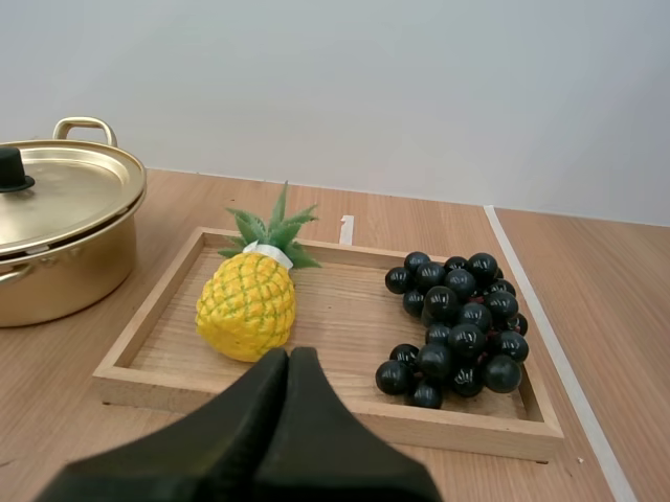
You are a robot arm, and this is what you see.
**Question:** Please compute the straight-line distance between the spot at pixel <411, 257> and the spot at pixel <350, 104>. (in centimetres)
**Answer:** 21.0 cm

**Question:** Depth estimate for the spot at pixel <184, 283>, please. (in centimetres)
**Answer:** 31.3 cm

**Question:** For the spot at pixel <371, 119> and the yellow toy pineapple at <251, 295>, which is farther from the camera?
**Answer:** the spot at pixel <371, 119>

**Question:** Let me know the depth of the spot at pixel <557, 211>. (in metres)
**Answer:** 0.481 m

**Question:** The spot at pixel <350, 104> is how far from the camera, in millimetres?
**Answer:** 430 mm

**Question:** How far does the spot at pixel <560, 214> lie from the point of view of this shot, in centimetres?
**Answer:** 48.2 cm

